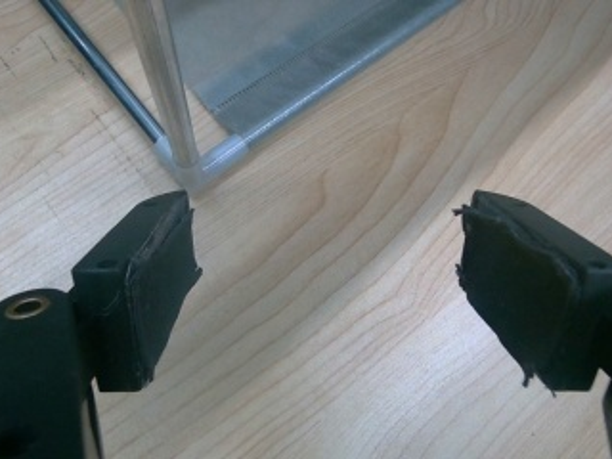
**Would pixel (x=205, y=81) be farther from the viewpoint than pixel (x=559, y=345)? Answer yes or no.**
Yes.

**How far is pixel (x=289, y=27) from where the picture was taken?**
0.23 m.

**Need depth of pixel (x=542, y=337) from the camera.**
0.08 m.

